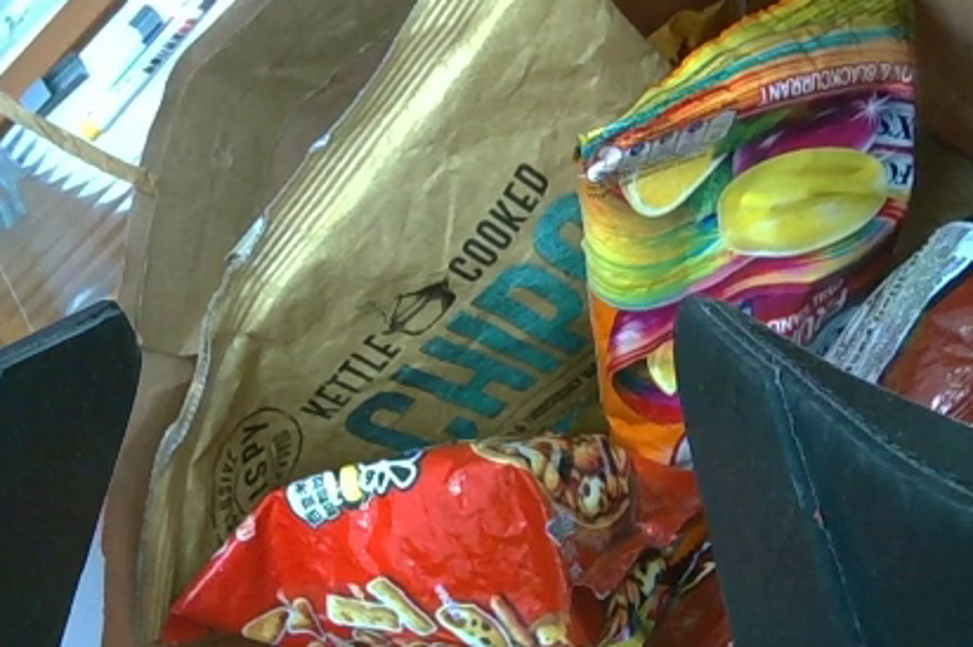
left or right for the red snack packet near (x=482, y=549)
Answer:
right
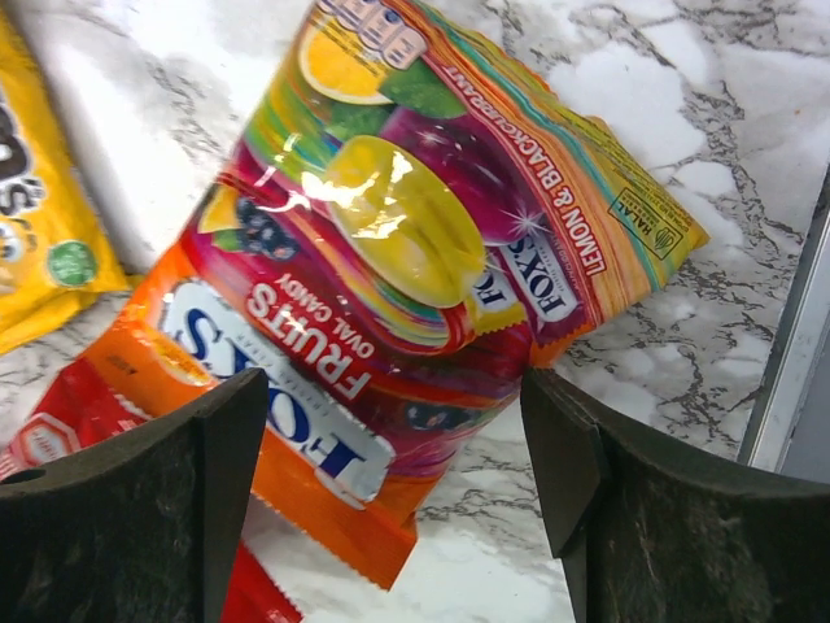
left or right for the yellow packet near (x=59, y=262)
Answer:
left
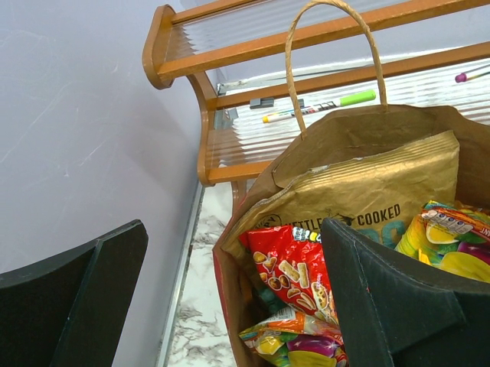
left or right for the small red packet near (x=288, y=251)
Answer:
right
